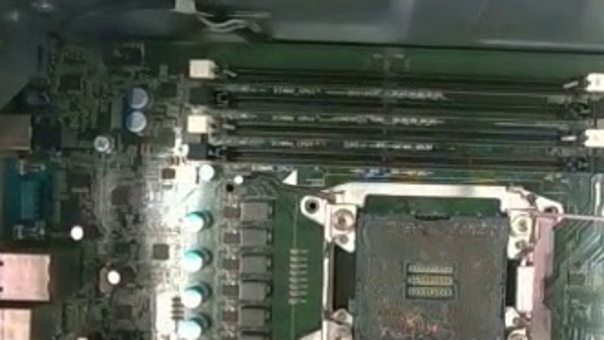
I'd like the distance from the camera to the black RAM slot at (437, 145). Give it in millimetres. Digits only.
286

